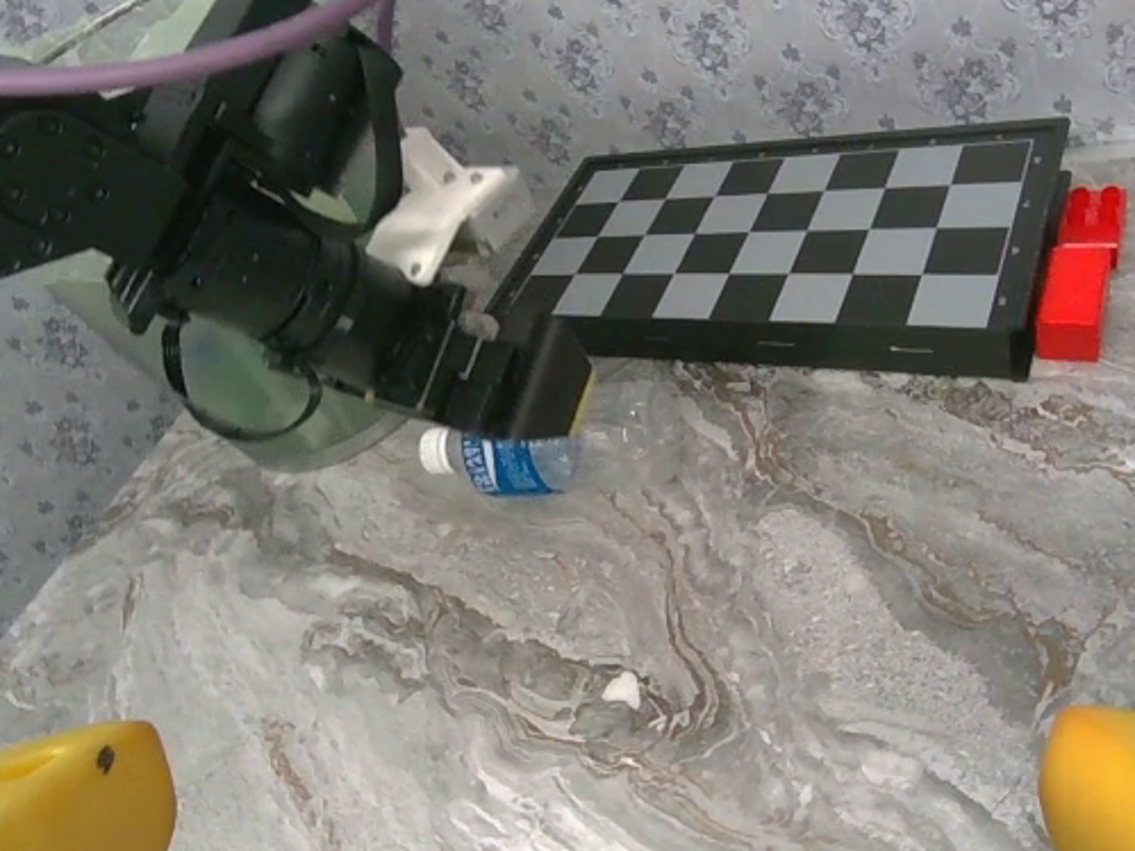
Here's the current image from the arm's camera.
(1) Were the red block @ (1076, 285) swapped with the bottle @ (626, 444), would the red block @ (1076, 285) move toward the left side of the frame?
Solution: Yes.
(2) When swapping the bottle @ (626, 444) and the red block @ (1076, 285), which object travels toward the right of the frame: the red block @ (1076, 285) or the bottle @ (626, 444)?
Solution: The bottle.
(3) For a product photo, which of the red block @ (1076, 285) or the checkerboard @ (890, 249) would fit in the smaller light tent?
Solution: The red block.
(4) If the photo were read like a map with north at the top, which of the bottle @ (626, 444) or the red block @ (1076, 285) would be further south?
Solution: The bottle.
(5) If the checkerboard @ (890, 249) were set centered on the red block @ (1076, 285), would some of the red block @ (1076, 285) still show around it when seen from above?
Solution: No.
